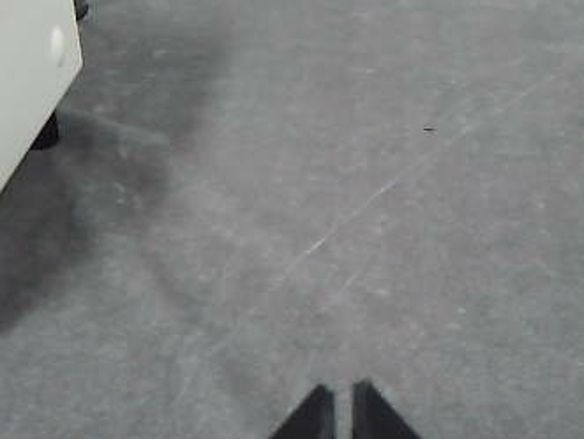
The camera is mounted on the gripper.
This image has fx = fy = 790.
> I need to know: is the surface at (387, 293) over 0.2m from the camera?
Yes.
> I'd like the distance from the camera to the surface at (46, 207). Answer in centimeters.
37.6cm.
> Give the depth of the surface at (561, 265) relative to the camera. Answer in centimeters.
34.2cm.
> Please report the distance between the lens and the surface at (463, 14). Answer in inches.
23.8in.
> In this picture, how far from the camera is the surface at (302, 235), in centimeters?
36.0cm.
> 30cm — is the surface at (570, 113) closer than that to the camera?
No.
